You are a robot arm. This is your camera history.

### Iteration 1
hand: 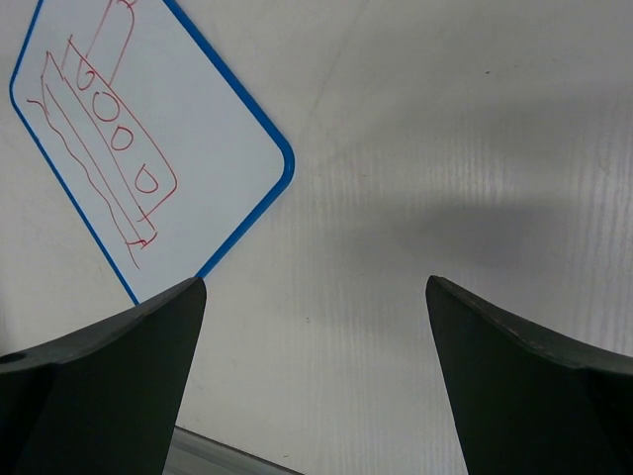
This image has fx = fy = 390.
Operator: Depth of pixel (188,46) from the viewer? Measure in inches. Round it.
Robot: Around 11 inches.

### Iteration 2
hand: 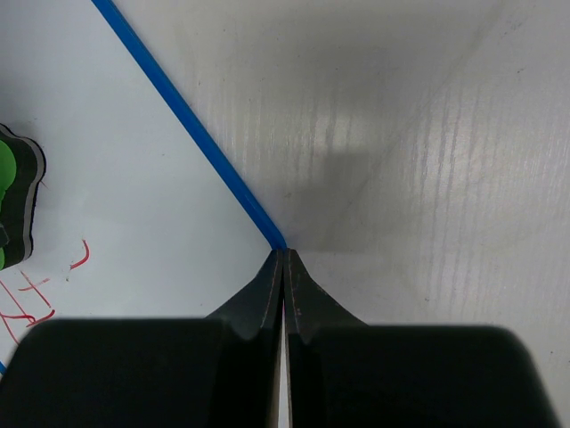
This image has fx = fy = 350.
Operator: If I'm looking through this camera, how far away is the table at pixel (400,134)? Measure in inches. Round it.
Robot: 5 inches or so.
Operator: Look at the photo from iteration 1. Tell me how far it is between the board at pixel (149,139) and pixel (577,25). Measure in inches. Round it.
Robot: Roughly 11 inches in a straight line.
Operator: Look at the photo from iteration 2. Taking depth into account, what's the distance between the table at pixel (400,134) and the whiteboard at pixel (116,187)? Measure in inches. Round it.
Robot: About 5 inches apart.
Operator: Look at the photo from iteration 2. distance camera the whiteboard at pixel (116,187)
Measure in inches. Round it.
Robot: The depth is 7 inches.
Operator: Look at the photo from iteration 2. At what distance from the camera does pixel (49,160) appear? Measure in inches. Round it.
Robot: Estimated at 7 inches.
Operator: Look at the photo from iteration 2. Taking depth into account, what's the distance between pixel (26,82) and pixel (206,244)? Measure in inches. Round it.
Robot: They're about 5 inches apart.
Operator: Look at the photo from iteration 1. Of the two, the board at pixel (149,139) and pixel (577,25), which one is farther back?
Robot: The board at pixel (149,139) is further.
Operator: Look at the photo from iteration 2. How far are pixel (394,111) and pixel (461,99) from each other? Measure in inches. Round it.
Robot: About 1 inch apart.
